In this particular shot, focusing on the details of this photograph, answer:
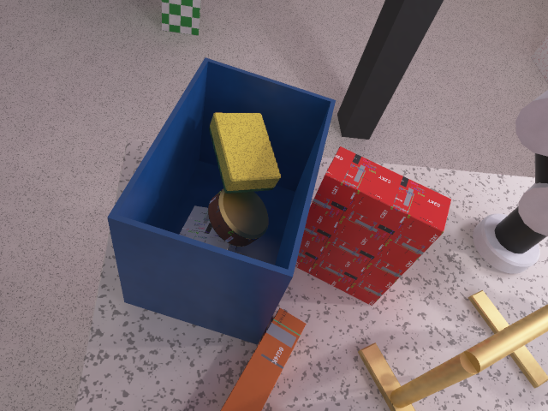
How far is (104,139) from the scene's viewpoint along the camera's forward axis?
1685 millimetres

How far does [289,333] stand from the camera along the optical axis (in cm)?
59.7

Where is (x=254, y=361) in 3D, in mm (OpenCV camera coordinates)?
(-25, 206, 565)

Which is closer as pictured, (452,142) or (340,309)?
(340,309)

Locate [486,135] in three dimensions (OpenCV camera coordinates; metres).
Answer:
(1.094, -0.359, 2.197)

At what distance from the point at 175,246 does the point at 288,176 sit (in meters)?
0.353

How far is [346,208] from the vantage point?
0.551m

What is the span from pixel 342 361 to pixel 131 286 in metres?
0.320

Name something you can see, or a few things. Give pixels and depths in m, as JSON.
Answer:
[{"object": "can", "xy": [238, 217], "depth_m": 0.575}, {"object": "sponge", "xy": [243, 152], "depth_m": 0.578}, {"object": "box", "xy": [368, 226], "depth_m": 0.557}]

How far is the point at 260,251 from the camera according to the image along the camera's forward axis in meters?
0.703

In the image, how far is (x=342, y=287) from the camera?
2.249 feet

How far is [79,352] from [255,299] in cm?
94.9

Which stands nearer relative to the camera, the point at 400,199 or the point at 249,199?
the point at 400,199

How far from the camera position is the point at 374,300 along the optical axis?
674 mm

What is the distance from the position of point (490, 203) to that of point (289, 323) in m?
0.533

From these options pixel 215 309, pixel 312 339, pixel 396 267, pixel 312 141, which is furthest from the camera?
pixel 312 141

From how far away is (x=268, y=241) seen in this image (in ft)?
2.350

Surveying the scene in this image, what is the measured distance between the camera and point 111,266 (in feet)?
2.099
